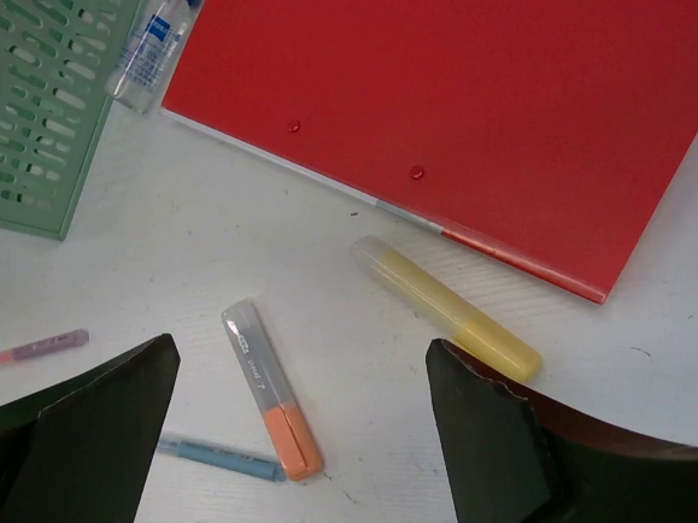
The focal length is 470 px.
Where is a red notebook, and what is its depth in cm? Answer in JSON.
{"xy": [531, 125], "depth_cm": 24.5}
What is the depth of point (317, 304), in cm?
30.0
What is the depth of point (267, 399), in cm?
29.9
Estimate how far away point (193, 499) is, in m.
0.325
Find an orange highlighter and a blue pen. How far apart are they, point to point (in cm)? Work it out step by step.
Orange highlighter: pixel (300, 458), depth ≈ 28.0 cm
Blue pen: pixel (171, 445), depth ≈ 33.5 cm
Difference across the image ≈ 9.5 cm
Depth difference = 33.5 - 28.0 = 5.5 cm
Distance = sqrt(difference across the image^2 + depth difference^2) = sqrt(9.5^2 + 5.5^2) = 11.0 cm
